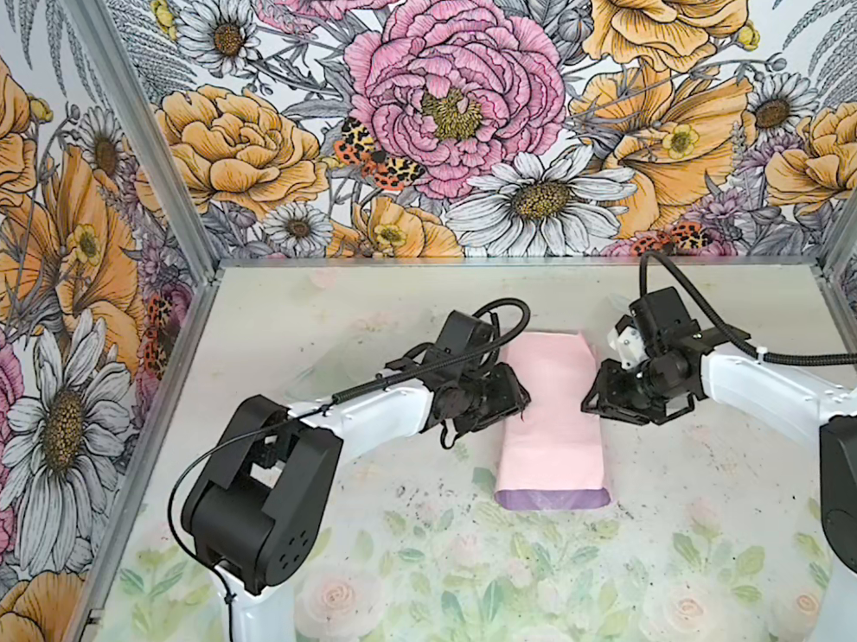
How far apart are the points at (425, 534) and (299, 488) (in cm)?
43.0
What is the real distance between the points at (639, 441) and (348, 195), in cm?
65.7
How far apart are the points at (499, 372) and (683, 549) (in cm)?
34.7
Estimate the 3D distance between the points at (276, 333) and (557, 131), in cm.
59.3
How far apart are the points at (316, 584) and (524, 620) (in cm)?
27.5
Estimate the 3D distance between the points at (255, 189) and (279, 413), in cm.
73.1
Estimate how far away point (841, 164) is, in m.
1.133
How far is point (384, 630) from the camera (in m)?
0.824
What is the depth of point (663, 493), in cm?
94.7
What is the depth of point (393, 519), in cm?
91.9
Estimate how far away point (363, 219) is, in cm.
121.8
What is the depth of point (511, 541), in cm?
89.9
